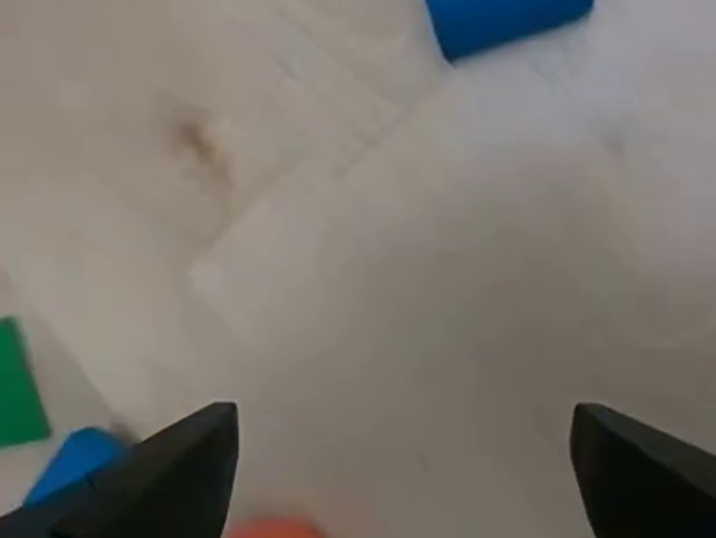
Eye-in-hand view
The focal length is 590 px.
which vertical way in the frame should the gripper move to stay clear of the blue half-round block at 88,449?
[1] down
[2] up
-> [2]
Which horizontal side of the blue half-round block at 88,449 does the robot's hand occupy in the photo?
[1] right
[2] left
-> [1]
